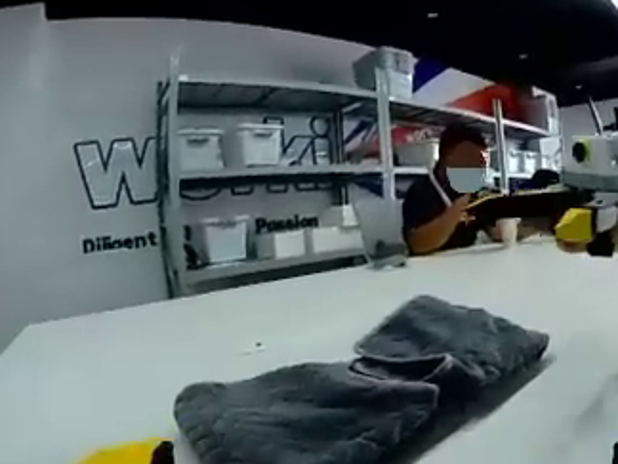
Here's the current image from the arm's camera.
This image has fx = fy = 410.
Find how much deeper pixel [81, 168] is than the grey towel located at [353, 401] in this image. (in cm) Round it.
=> 210 centimetres
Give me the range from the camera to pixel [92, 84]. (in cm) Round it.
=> 240 centimetres
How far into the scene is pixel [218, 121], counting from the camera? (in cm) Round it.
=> 286 centimetres
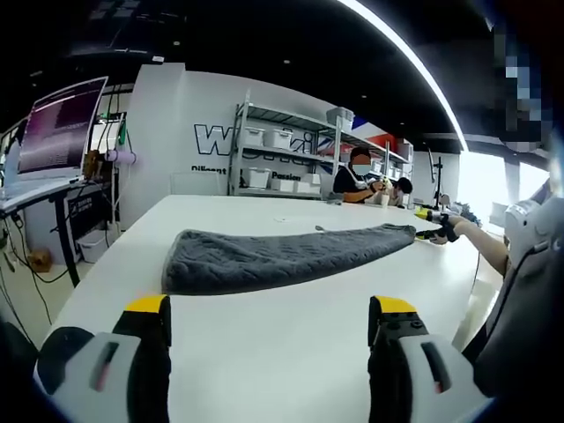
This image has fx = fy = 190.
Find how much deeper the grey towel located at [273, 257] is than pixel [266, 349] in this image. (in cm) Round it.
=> 15 centimetres
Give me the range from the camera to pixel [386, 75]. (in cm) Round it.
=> 197 centimetres
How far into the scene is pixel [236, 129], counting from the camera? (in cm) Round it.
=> 260 centimetres
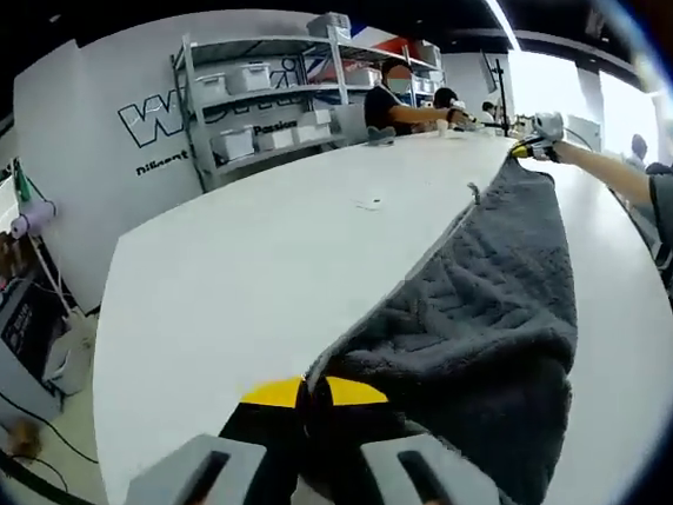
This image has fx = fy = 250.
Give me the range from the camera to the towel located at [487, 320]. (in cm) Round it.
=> 15 centimetres
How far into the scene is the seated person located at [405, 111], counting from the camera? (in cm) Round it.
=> 130 centimetres
